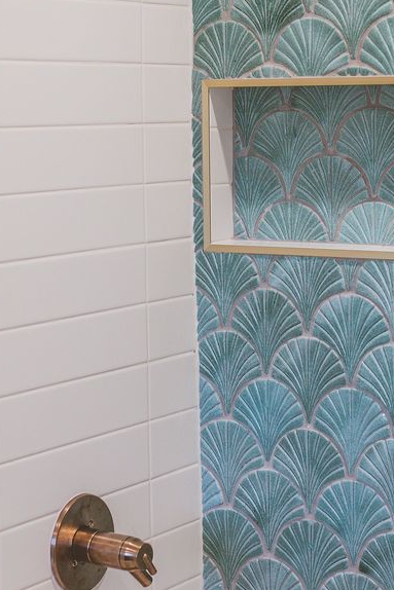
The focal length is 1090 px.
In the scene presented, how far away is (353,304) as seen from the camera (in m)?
1.71

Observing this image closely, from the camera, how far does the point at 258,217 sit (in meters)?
1.85

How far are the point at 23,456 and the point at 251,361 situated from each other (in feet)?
1.47

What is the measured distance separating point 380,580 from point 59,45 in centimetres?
96

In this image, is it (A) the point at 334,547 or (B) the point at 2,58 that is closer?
(B) the point at 2,58

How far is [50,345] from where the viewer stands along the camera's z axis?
1.58 m

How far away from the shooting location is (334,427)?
5.75 feet

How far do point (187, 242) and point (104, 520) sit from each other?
0.47 metres

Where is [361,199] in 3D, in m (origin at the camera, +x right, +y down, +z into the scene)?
(0.26, -0.15, 1.74)

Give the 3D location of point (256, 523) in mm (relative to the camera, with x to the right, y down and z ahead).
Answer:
(101, 384, 1862)

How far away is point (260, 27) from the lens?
1.75 m

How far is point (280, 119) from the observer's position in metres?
1.80

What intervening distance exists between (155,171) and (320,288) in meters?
0.33

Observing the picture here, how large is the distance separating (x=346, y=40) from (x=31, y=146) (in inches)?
20.4

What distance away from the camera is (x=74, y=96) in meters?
1.59

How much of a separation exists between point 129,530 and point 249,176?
0.61 m

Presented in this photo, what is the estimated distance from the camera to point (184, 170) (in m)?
1.82

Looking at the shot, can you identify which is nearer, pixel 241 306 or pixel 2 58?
pixel 2 58

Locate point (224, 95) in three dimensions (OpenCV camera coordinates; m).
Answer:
(0.05, -0.34, 1.83)

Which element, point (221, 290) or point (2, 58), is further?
point (221, 290)

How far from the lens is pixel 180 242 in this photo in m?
1.82
